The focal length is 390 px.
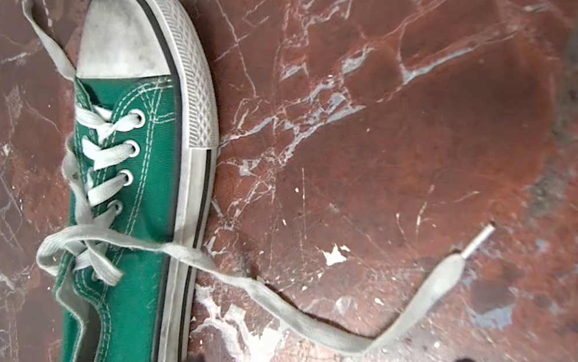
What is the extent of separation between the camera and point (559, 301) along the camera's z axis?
15.0 centimetres

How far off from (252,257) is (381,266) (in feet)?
0.256

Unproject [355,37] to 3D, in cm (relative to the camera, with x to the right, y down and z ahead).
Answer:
(3.3, -6.6, 18.6)

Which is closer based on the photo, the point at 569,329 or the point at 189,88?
the point at 569,329

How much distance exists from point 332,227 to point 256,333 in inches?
3.12

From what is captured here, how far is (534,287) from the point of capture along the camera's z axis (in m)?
0.154

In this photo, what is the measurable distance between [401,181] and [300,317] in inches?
3.47

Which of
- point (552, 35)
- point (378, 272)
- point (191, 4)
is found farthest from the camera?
point (191, 4)

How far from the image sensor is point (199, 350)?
0.856 feet

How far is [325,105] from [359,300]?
3.66 inches

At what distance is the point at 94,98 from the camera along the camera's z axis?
238 millimetres

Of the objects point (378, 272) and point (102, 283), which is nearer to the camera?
point (378, 272)

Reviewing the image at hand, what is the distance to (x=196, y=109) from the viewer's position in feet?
0.724

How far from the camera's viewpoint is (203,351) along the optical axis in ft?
0.849

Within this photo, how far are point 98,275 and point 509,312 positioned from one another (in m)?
0.198

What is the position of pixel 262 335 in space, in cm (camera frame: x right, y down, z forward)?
(-1.4, 8.1, 23.2)

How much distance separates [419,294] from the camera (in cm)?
17.6

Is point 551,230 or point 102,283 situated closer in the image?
point 551,230

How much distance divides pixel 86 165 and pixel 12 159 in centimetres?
17.8

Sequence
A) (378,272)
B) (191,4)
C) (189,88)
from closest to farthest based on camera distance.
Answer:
(378,272) < (189,88) < (191,4)

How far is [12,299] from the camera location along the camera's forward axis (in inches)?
15.19

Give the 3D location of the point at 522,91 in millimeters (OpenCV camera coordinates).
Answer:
(95, -34, 149)

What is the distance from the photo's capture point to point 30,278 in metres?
0.366
